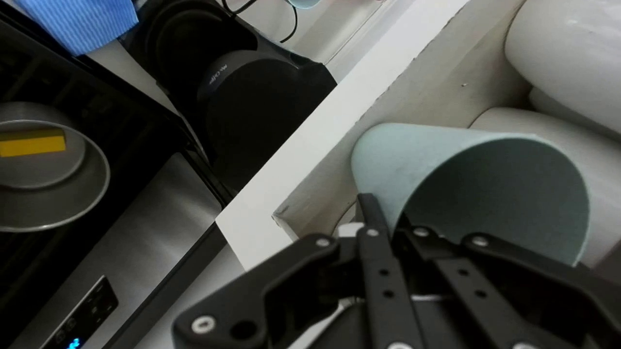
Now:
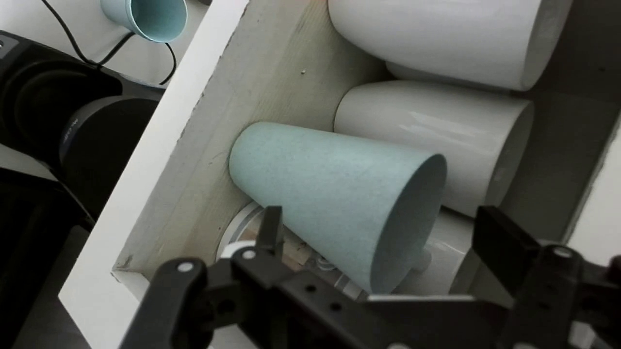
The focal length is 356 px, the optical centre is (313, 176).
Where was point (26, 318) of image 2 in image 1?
[117, 218]
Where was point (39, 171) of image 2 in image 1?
[156, 95]
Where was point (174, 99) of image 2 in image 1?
[357, 84]
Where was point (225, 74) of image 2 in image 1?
[410, 75]
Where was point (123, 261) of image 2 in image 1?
[281, 209]
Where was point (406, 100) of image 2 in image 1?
[551, 136]
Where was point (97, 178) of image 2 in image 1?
[228, 122]
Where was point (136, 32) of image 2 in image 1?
out of view
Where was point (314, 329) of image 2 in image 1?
on the gripper
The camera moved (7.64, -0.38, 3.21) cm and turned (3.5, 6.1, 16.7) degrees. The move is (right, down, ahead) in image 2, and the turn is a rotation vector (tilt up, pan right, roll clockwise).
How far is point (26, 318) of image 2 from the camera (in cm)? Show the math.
Match in image 1: (117, 218)
Lens distortion: small
Corrected for the turn = (117, 218) rotated by (-3.5, -6.1, -16.7) degrees = (87, 309)
Shift in x = 87 - 26 = 61 px
Pixels from centre = 87 - 313 = -226 px
Depth = (focal length · move right - pixels from centre · move ahead) / shift = (356 · 7.64 - (-226) · 3.21) / 61 = (2719.84 - (-725.46)) / 61 = 3445.3 / 61 = 56.5 cm
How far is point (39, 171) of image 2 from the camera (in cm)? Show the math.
Match in image 1: (156, 95)
Lens distortion: small
Corrected for the turn = (156, 95) rotated by (-3.5, -6.1, -16.7) degrees = (96, 170)
Shift in x = 96 - 39 = 57 px
Pixels from centre = 96 - 313 = -217 px
Depth = (focal length · move right - pixels from centre · move ahead) / shift = (356 · 7.64 - (-217) · 3.21) / 57 = (2719.84 - (-696.57)) / 57 = 3416.41 / 57 = 59.9 cm
